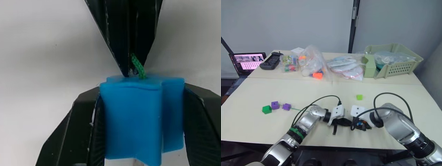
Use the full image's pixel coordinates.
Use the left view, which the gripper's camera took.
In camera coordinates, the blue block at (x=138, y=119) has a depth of 8.0 cm.
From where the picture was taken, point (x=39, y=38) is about 10.5 cm away.
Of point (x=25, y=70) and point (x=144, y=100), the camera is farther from point (x=25, y=70).
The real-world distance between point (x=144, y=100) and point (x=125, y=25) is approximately 2.7 cm.
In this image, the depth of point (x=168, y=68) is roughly 10.6 cm.
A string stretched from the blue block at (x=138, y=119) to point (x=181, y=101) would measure 1.8 cm.
